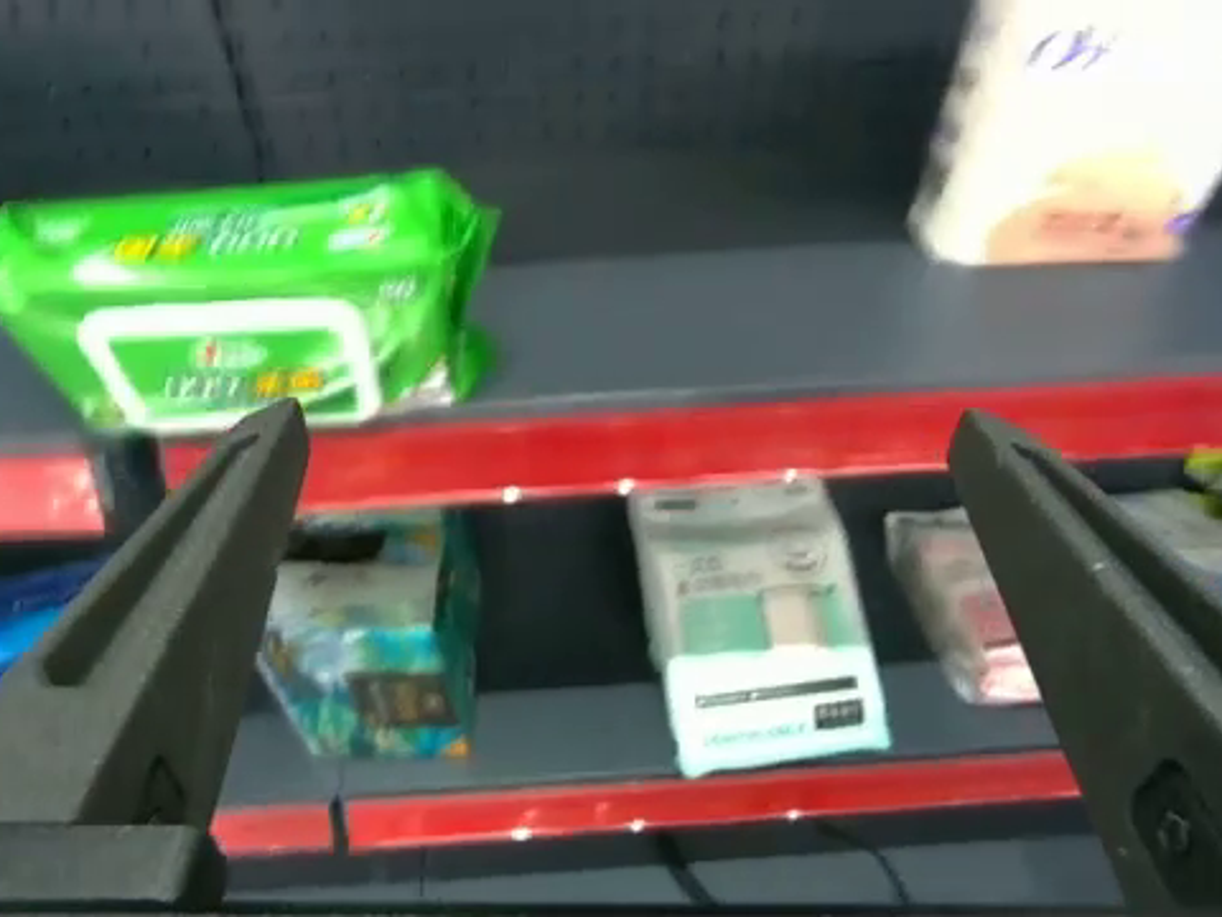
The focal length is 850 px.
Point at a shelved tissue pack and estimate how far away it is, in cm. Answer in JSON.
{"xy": [757, 625], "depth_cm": 69.4}
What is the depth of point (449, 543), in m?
0.643
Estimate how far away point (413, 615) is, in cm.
57.2
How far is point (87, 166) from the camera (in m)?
0.605
